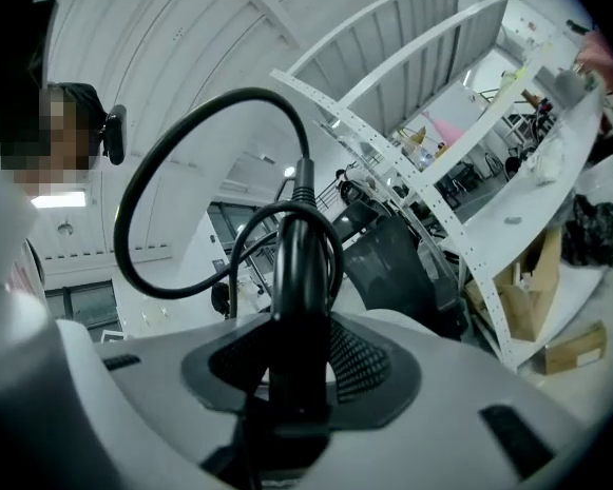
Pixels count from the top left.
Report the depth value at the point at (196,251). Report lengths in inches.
116.3 inches
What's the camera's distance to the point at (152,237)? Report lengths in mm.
1950 millimetres
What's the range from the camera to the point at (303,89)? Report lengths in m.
0.525 metres
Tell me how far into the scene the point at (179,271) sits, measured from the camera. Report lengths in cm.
245.0 centimetres
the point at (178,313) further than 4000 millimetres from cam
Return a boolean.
False
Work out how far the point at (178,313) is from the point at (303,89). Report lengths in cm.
280.1 centimetres
